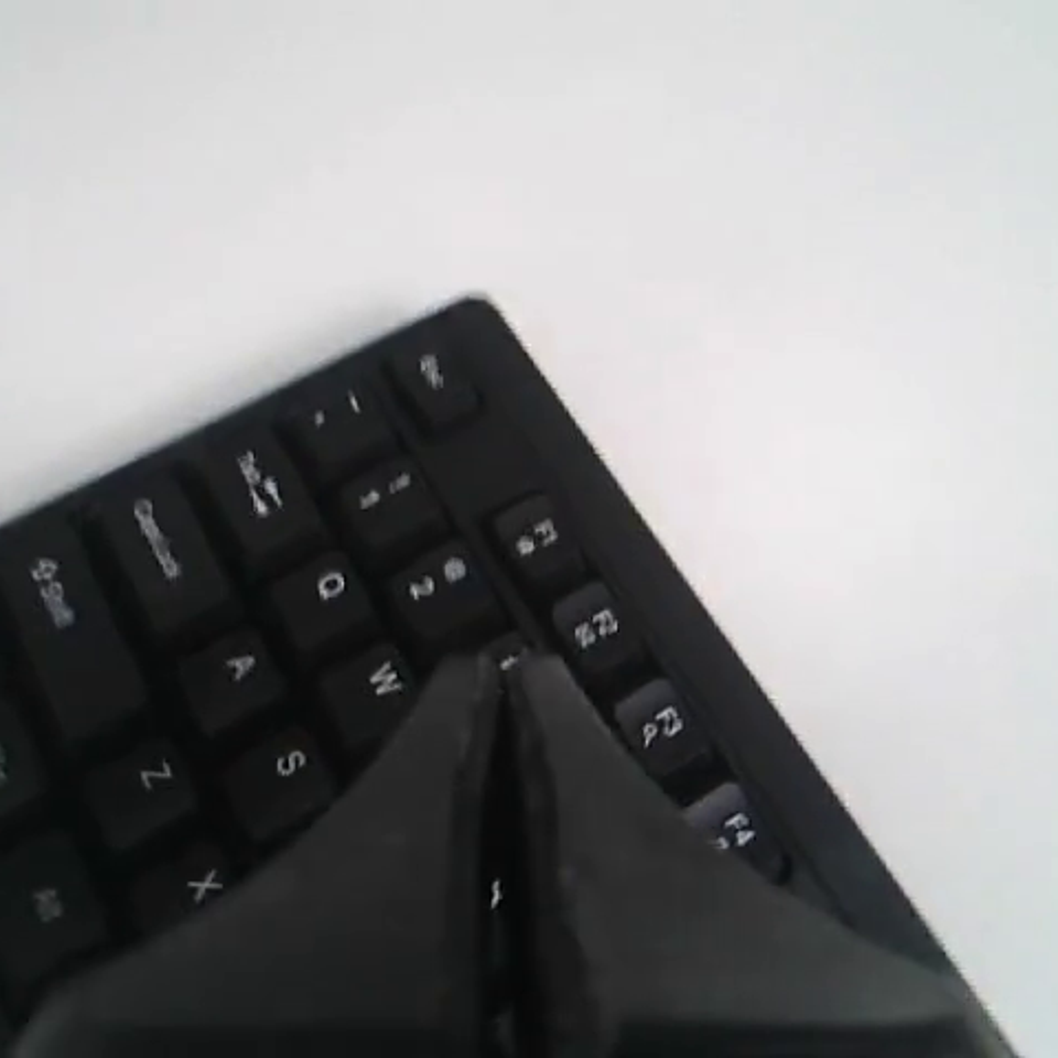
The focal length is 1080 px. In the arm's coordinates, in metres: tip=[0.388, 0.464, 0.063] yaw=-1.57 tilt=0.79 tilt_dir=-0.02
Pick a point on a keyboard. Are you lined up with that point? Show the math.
Keyboard: pixel (82, 717)
Spot straight below the gripper: (476, 864)
Error right in the picture ≈ -0.064 m
Error up in the picture ≈ 0.019 m
Picture right, in the arm's axes = (cos(yaw), sin(yaw)) = (cos(-1.57), sin(-1.57)) = (0.001, -1.000)
Picture up, in the arm's axes = (-sin(yaw), cos(yaw)) = (1.000, 0.001)
Move = error right · picture right + error up · picture up = -0.064 · (0.001, -1.000) + 0.019 · (1.000, 0.001) = (0.019, 0.064) m
Goal = tip + move = (0.388, 0.464) + (0.019, 0.064) = (0.407, 0.528) m
Length of the move = √(0.019² + 0.064²) = 0.067 m
Lined up (within 0.02 m)? 0.067 ≥ 0.02, so no
